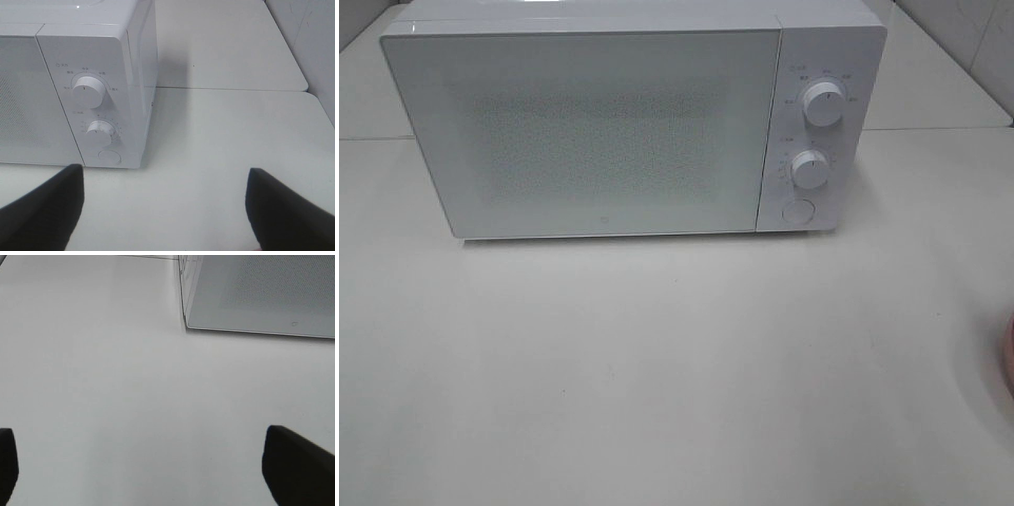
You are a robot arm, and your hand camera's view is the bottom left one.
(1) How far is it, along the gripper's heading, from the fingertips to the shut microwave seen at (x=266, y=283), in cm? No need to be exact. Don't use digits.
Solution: Thirty-six centimetres.
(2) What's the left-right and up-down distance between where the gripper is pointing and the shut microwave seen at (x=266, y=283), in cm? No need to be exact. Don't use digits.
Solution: Nineteen centimetres to the right; three centimetres up.
